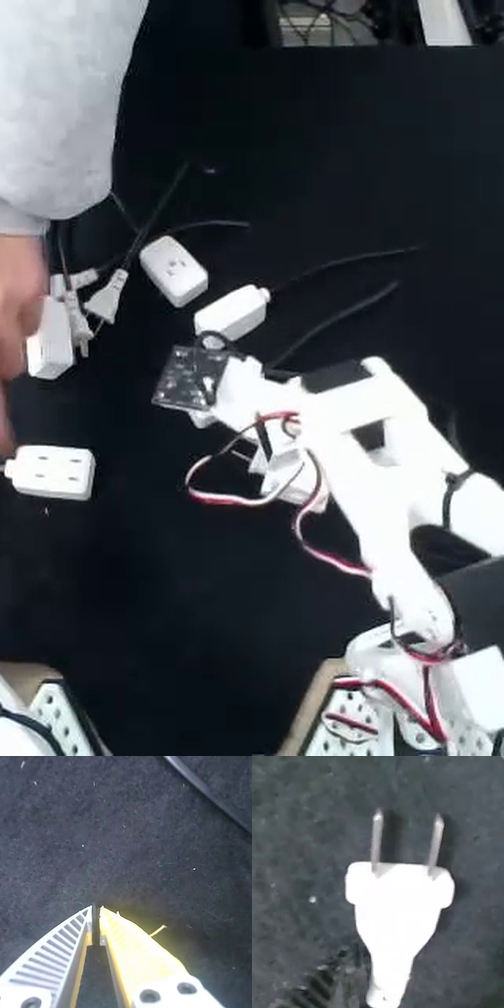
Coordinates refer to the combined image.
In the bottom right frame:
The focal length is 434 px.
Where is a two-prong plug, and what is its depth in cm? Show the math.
Position in the image: (398, 909)
Opposite edges: (354, 921), (450, 903)
Apparent span = √((450 - 354)² + (921 - 903)²) = 98 px
Actual span ≈ 2.4 cm
Distance = focal length × actual span / apparent span = 434 × 2.4 / 98 = 10.6 cm
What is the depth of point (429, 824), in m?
0.10
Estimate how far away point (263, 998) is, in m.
0.12
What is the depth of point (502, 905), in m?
0.11
